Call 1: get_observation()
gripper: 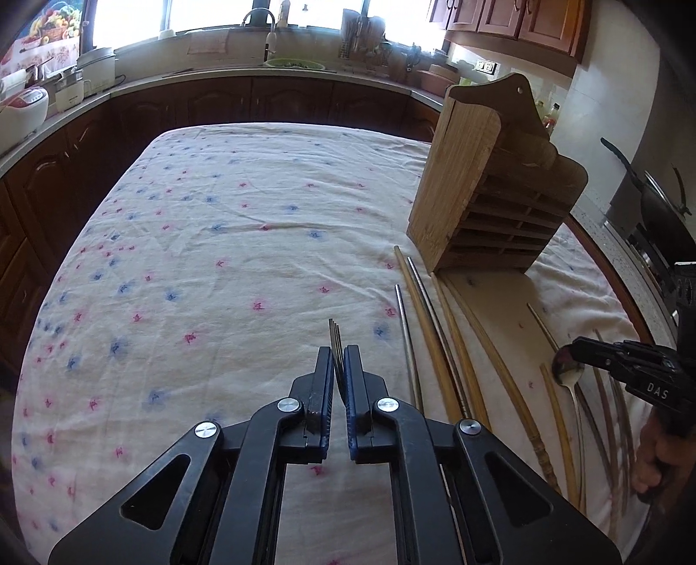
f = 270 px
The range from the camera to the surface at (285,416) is 7.0 cm.
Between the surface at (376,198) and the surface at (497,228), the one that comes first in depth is the surface at (497,228).
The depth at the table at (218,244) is 19.0 cm.
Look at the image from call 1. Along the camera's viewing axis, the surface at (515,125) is 16.4 cm out.
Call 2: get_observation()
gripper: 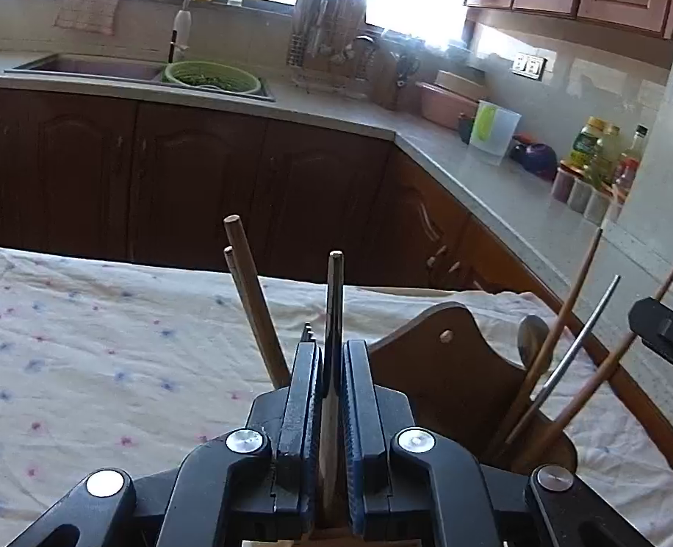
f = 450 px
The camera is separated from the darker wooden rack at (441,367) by 21.0 cm.
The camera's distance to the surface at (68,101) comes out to 96.4 cm.
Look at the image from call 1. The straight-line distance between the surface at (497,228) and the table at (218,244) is 21.7 cm.
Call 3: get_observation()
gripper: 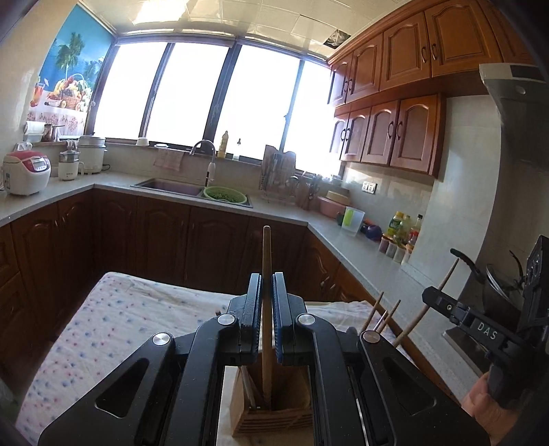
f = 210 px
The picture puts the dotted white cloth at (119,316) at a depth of 33.1 cm.
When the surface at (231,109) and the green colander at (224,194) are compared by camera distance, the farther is the surface at (231,109).
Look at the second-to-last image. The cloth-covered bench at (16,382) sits 28.6 cm from the camera.
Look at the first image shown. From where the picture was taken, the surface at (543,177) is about 14.4 cm away.
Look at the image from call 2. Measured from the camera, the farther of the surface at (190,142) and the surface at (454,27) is the surface at (454,27).
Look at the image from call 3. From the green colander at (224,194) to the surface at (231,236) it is 32.6 cm.
